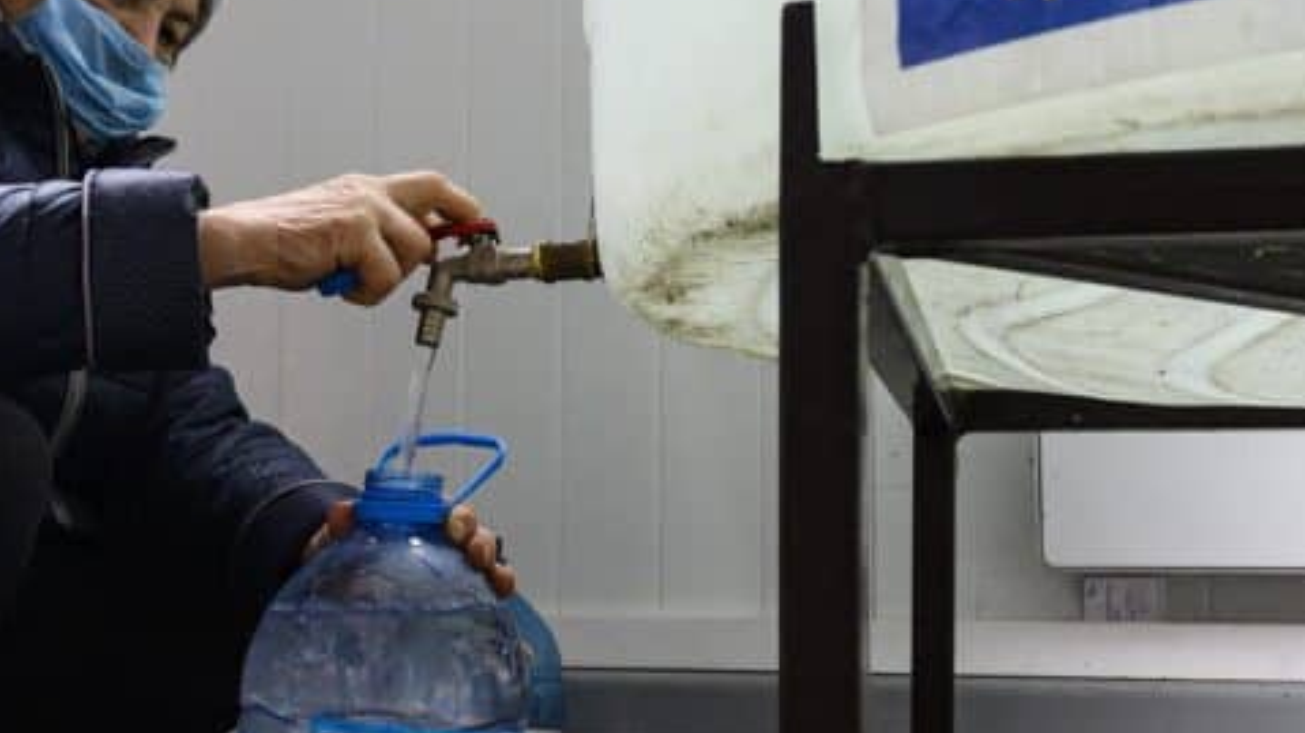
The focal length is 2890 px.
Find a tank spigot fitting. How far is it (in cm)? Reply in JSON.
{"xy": [494, 271], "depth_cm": 190.5}
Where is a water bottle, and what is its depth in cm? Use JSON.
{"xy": [390, 671], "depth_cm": 196.6}
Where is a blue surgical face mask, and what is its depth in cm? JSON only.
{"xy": [93, 64], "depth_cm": 216.1}
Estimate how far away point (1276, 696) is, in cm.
247.3
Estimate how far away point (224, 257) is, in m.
1.815
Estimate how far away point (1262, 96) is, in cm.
134.0
